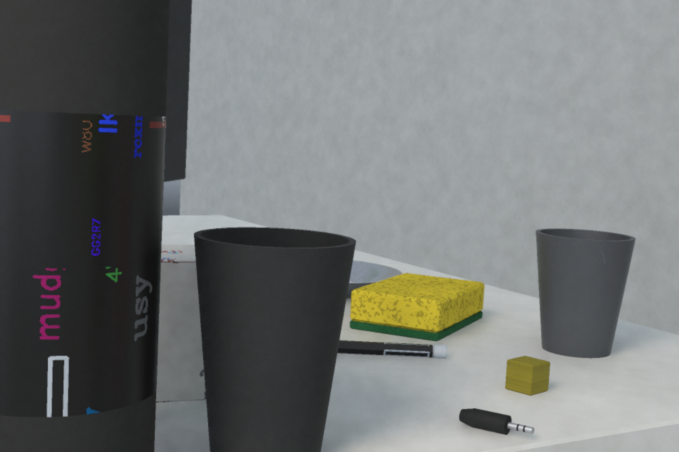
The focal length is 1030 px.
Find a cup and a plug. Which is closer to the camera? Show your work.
Cup: pixel (581, 289), depth ≈ 70.1 cm
Plug: pixel (491, 421), depth ≈ 52.7 cm
Compare the depths: 52.7 < 70.1
Closer: plug
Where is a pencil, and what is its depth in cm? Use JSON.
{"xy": [392, 349], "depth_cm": 68.3}
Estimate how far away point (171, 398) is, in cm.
55.4
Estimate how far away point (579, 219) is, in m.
3.49
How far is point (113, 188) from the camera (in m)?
0.39
